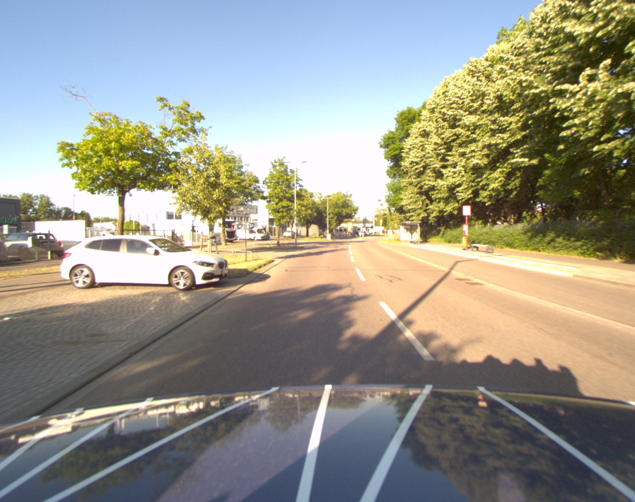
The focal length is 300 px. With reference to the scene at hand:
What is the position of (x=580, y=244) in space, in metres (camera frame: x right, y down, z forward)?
(12.60, -0.31, 13.67)

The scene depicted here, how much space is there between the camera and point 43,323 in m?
5.74

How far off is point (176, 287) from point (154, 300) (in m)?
0.60

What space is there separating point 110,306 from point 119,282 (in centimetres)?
125

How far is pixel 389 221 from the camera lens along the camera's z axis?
4150 centimetres

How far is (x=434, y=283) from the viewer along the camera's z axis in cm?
965

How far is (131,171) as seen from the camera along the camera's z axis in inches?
557

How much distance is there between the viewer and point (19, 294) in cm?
827

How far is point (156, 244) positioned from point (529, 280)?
1153cm

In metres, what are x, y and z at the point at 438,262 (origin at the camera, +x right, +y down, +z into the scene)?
(6.20, 0.60, 14.92)

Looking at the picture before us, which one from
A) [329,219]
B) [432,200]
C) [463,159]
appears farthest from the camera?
[329,219]

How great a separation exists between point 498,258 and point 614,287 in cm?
693

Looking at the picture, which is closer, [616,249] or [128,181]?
[616,249]

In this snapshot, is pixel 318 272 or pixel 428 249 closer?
pixel 318 272

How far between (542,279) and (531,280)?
1.02 ft

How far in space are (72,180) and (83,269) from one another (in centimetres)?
913

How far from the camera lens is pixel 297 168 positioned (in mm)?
32100

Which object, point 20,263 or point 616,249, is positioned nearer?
point 616,249

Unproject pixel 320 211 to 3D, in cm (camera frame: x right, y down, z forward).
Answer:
(82, -845, 6358)

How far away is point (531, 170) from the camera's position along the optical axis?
18.2m

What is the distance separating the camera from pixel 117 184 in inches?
602

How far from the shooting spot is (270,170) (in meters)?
31.3

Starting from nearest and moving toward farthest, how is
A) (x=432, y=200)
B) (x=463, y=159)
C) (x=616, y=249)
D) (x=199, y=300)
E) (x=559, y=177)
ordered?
(x=199, y=300) → (x=616, y=249) → (x=559, y=177) → (x=463, y=159) → (x=432, y=200)
